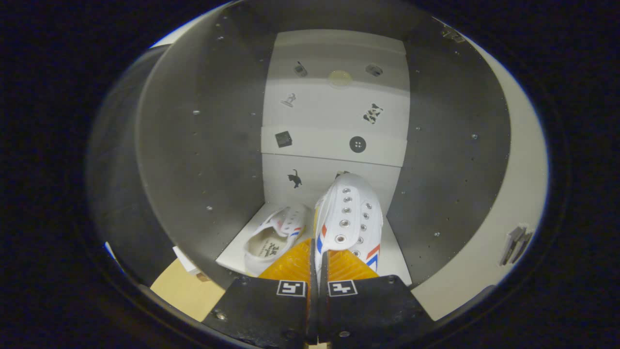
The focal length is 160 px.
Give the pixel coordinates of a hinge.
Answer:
[517, 243]

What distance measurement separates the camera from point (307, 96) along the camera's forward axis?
298 millimetres

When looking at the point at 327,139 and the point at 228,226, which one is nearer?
the point at 228,226

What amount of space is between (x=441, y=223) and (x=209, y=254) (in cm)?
37.1

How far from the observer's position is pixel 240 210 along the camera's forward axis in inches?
11.30

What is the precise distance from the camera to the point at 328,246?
0.122 m

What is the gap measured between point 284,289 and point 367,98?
0.373 metres

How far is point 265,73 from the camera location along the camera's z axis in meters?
0.272

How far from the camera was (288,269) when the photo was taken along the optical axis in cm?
9.1

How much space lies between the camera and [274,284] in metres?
0.065

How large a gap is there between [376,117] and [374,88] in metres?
0.080

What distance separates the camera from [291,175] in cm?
36.7

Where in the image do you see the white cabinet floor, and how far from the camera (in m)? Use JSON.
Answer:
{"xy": [396, 261], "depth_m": 0.233}

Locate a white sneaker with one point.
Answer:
(351, 213)

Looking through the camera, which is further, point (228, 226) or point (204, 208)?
point (228, 226)

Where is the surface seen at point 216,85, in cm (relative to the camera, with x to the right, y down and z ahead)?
(-14.6, -15.4, 15.5)

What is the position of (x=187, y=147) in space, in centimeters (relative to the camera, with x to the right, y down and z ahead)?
(-16.0, -4.2, 14.4)

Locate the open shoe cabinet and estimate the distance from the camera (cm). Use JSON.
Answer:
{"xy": [208, 160], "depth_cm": 18.8}

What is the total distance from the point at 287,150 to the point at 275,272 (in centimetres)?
29.9

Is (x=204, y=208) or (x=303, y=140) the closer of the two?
(x=204, y=208)

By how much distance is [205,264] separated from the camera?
6.37 inches
